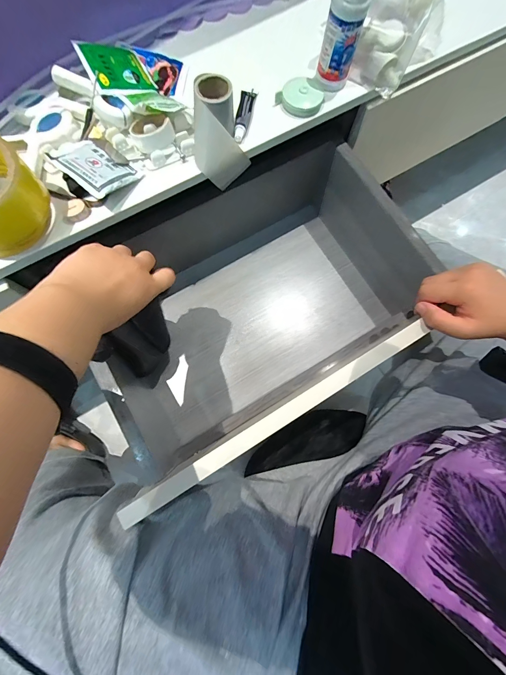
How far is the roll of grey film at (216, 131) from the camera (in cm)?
33.7
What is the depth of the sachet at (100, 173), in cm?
30.8
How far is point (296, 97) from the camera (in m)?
0.35
